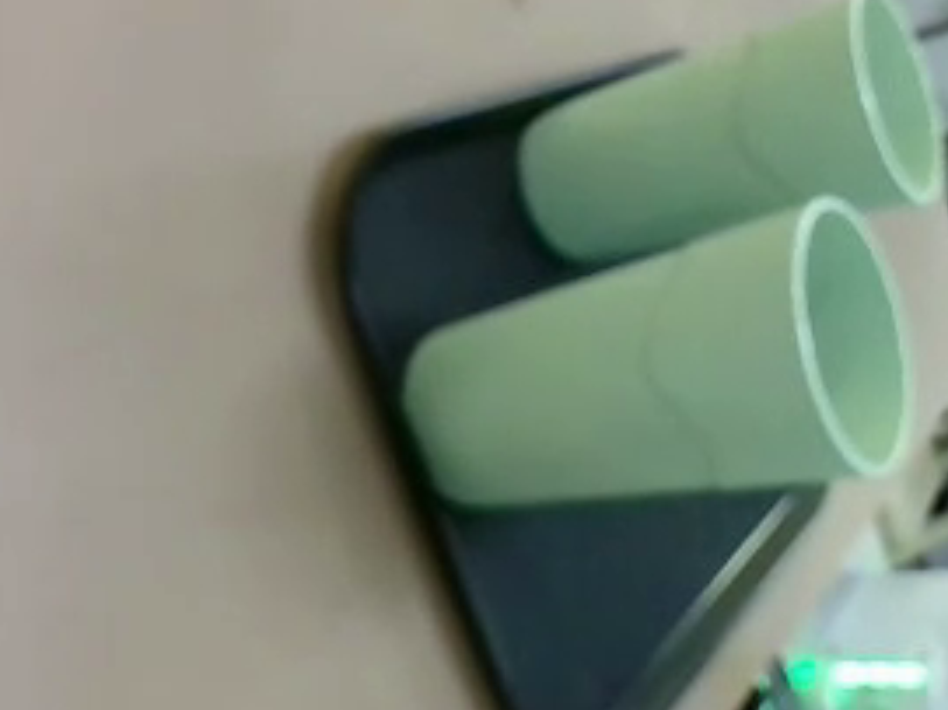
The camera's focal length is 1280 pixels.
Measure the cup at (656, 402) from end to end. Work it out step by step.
Physical size ≈ 17.1 cm
Endpoints: (432, 479), (902, 319)
Size in the image = √((902 − 432)² + (479 − 319)²) = 496 px
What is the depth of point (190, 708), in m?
0.34
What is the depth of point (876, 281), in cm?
42.7
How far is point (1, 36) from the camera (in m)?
0.32
